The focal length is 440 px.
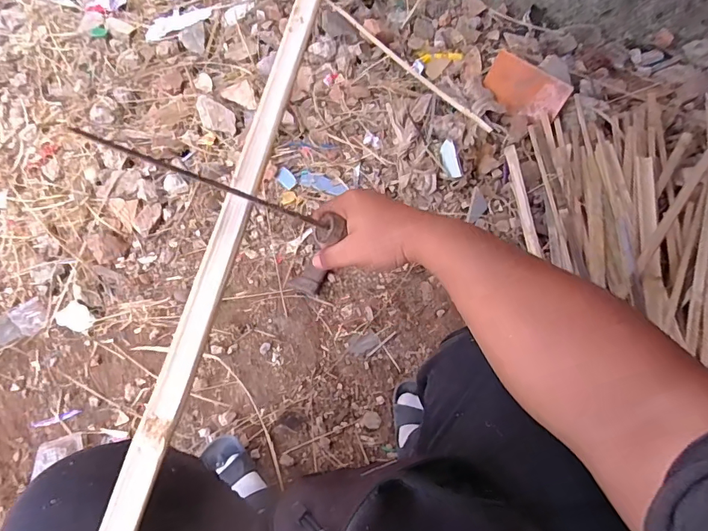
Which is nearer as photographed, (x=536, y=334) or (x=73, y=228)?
(x=536, y=334)

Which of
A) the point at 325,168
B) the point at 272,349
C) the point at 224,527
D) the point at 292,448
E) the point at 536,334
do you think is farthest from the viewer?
the point at 325,168

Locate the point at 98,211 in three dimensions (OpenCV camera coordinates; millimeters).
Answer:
(-544, -112, 942)

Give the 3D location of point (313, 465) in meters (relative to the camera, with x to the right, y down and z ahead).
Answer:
(-0.070, 0.347, 0.741)

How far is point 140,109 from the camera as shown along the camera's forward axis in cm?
108.3

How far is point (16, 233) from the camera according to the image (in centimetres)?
94.3

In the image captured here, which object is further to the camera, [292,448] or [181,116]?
[181,116]

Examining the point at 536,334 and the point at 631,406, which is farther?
the point at 536,334

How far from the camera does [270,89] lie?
0.441m

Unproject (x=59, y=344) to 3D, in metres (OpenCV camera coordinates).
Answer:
(-0.567, 0.153, 0.834)

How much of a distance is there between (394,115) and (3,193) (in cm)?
89.6

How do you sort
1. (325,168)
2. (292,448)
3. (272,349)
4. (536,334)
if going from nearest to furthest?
(536,334) → (292,448) → (272,349) → (325,168)

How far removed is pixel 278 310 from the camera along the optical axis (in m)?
0.886

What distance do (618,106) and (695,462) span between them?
3.833ft

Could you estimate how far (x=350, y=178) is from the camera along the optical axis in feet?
3.375

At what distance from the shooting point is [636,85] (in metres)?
1.182

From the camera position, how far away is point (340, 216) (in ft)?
1.402

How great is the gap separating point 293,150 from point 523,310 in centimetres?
83.3

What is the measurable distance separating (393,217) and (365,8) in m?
1.080

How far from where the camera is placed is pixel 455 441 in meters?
0.391

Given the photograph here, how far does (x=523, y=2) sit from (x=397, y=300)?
37.25 inches

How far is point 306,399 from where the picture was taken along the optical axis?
2.611ft

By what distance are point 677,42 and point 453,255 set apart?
1290 millimetres
